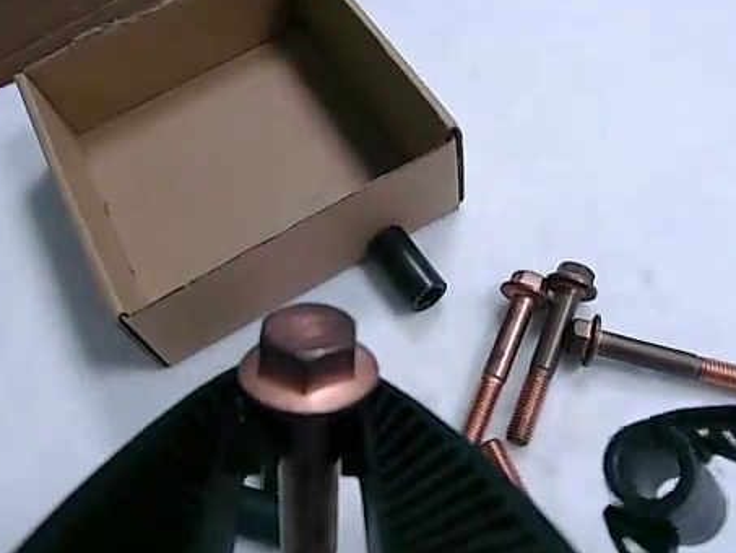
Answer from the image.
point [501, 152] depth (from camera): 34.5cm
point [415, 145] distance from lens: 32.9cm
which farther point [385, 135] or point [368, 381]: point [385, 135]
point [725, 88] range from camera: 34.6cm
